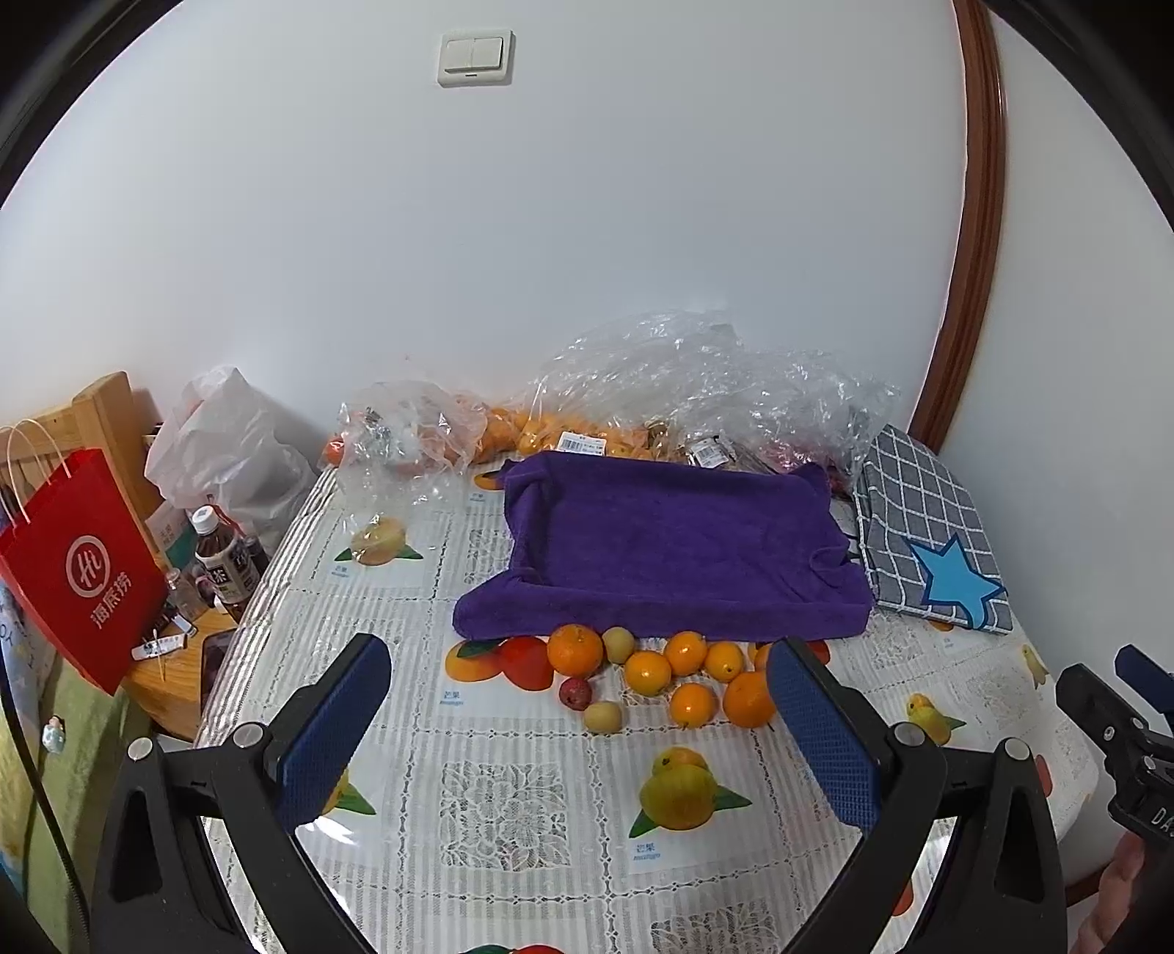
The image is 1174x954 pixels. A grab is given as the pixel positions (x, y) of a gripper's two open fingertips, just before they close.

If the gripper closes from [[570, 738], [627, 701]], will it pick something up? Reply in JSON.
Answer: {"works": true}

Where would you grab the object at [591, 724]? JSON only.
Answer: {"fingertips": [[577, 741], [624, 702]]}

